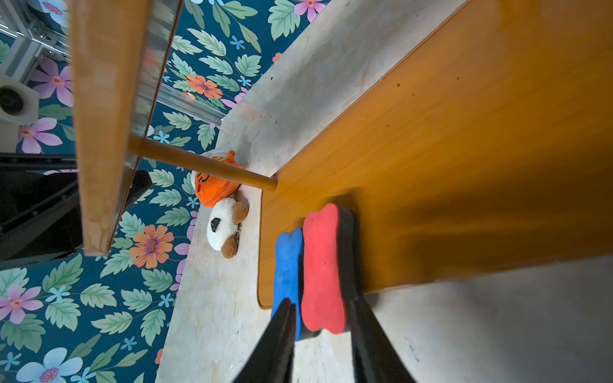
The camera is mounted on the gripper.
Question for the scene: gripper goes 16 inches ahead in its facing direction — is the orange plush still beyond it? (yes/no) no
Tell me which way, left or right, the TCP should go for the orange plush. left
